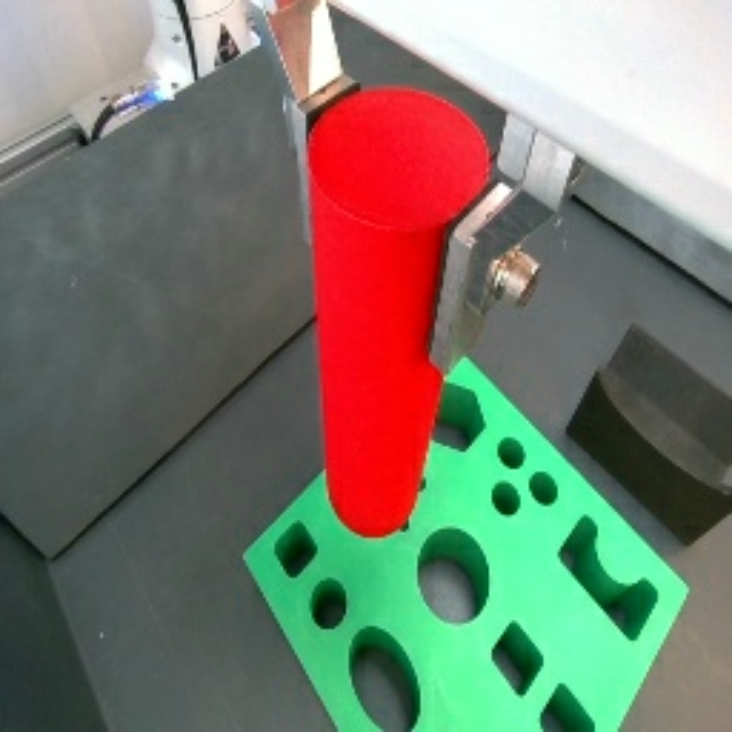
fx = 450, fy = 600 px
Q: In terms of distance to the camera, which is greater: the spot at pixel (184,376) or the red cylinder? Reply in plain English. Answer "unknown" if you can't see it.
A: Farther: the spot at pixel (184,376)
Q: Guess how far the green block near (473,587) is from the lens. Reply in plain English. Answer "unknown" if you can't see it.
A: It's about 14.1 inches away.
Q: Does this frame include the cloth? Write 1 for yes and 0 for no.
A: 0
